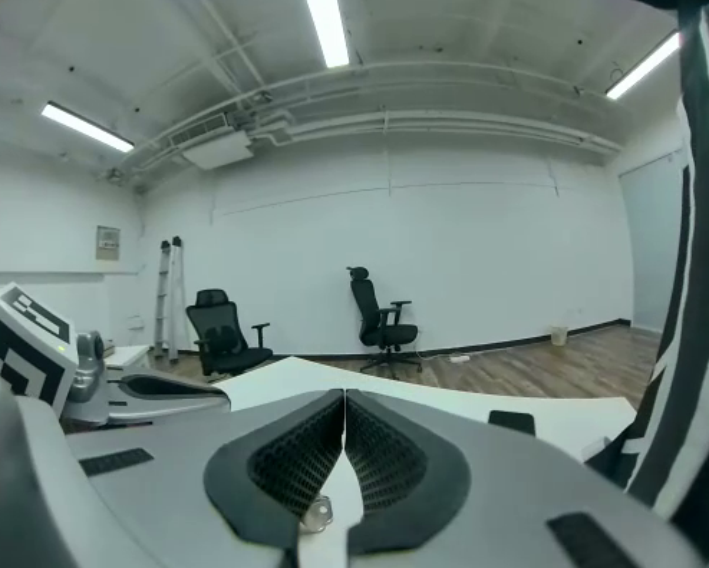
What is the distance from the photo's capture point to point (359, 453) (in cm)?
8.9

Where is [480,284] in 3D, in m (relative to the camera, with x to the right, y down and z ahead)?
(1.575, 0.013, 2.513)

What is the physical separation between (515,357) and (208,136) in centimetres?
449.1

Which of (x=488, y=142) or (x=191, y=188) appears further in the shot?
(x=191, y=188)

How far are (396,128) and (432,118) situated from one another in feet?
1.481

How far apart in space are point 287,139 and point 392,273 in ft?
6.936

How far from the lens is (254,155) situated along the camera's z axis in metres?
2.668

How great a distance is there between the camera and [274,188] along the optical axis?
104.55 inches

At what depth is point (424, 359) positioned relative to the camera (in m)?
2.504

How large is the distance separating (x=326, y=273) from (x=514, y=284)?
2438mm

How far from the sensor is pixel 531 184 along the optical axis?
7.960 feet

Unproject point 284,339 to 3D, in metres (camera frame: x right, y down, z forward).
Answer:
(-0.892, 0.715, 2.661)

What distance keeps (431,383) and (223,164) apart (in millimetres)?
3765

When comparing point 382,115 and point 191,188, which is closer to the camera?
point 382,115

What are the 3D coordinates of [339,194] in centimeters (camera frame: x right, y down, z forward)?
(-18.6, -113.3, 260.3)

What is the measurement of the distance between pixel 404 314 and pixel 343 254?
1.035m

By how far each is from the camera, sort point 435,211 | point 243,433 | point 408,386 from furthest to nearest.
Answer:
1. point 435,211
2. point 408,386
3. point 243,433

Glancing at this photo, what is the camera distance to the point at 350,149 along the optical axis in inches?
101.69

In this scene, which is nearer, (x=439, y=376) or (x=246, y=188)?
(x=439, y=376)

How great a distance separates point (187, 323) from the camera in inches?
108.37

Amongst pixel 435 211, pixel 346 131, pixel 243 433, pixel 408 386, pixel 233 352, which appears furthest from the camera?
pixel 435 211

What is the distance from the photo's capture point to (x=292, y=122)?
214.9 cm

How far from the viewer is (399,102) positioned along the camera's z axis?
2.287m
